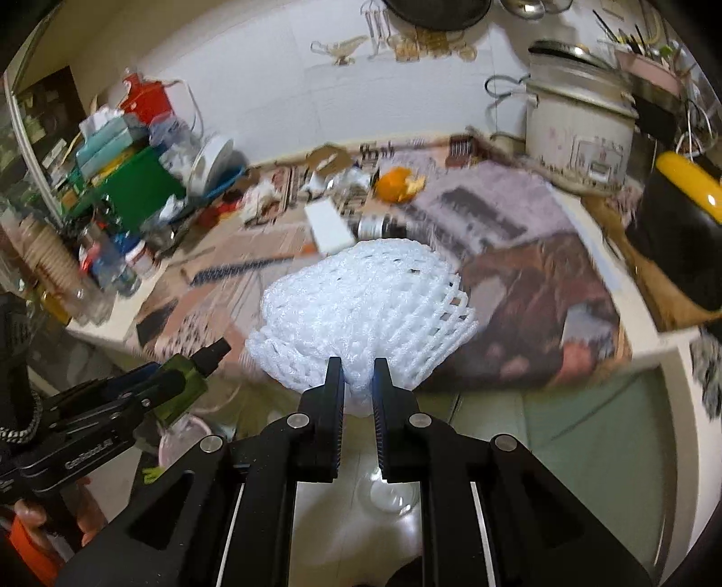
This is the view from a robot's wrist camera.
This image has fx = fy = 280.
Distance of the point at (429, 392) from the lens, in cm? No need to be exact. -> 26 centimetres
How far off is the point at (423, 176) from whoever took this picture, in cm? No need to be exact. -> 49 centimetres
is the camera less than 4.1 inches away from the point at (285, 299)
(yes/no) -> No
